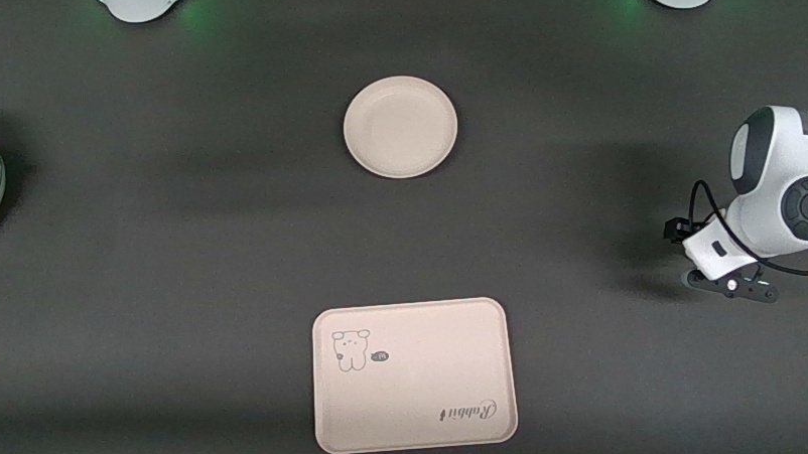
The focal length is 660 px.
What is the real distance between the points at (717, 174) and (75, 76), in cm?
116.6
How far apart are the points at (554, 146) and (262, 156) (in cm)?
51.1
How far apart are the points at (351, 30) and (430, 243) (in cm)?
44.0
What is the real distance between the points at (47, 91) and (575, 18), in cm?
99.5
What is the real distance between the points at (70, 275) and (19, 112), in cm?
34.6
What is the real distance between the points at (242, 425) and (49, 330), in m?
0.358
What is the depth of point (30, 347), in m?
1.055
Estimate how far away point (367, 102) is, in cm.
117.3
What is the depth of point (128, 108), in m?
1.205
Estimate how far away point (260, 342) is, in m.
1.043
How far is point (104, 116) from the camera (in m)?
1.196
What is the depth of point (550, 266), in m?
1.069
